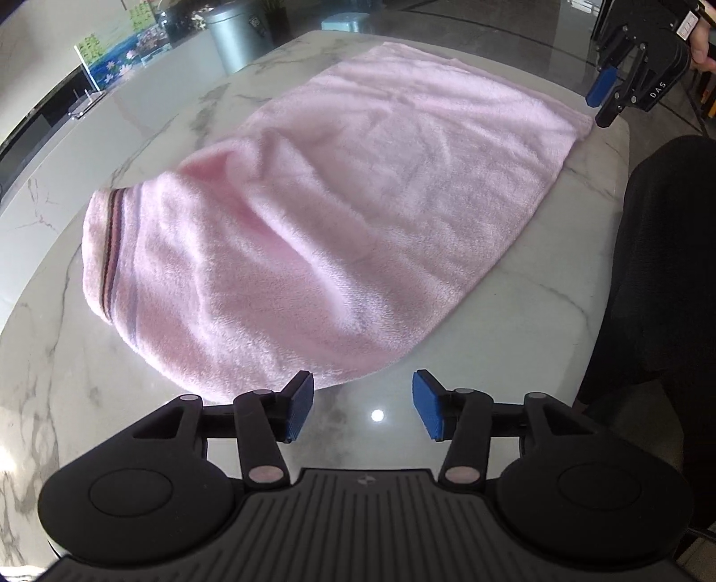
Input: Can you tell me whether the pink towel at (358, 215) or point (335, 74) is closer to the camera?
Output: The pink towel at (358, 215).
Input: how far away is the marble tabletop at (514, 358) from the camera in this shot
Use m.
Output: About 0.178 meters.
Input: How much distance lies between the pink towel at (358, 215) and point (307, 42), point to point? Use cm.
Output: About 41.8 centimeters.
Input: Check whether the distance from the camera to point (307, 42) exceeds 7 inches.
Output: Yes.
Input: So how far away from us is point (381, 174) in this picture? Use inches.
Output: About 9.9 inches.
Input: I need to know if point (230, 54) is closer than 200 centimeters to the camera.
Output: Yes.
